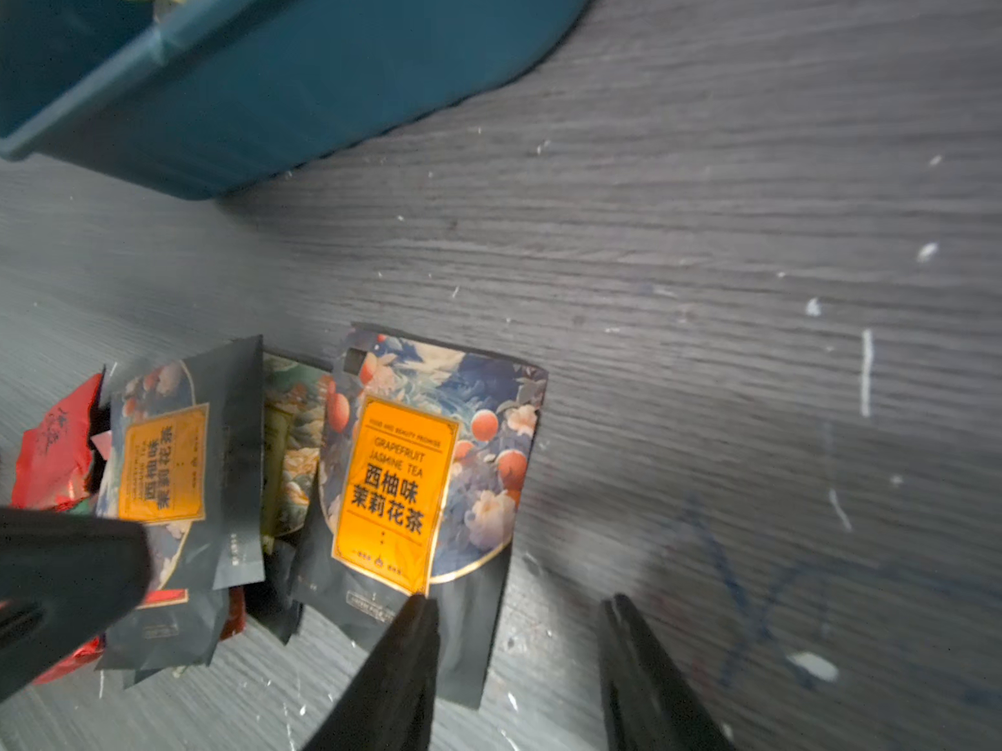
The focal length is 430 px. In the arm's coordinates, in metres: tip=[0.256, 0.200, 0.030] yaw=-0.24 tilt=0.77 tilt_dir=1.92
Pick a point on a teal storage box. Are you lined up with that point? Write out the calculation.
Teal storage box: pixel (283, 66)
Spot straight below the gripper: (566, 589)
Gap right in the picture ≈ -0.059 m
Gap up in the picture ≈ 0.126 m
Picture right, in the arm's axes = (cos(yaw), sin(yaw)) = (cos(-0.24), sin(-0.24)) = (0.971, -0.238)
Picture up, in the arm's axes = (-sin(yaw), cos(yaw)) = (0.238, 0.971)
Move = gap right * picture right + gap up * picture up = -0.059 * (0.971, -0.238) + 0.126 * (0.238, 0.971) = (-0.027, 0.136) m
Target = tip + move = (0.256, 0.200) + (-0.027, 0.136) = (0.229, 0.336) m
Distance to move = sqrt((-0.027)^2 + 0.136^2) = 0.139 m
Lined up (within 0.02 m)? 0.139 >= 0.02, so no
